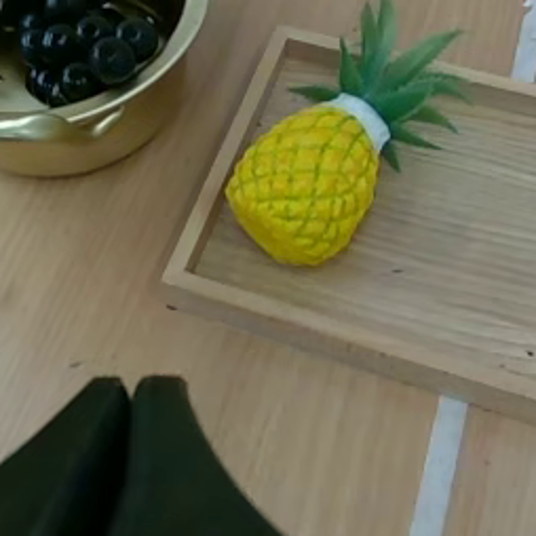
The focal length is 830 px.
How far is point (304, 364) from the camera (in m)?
0.357
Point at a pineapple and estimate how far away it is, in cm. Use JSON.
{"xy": [302, 184], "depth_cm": 33.0}
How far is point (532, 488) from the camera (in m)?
0.323
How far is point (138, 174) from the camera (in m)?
0.417
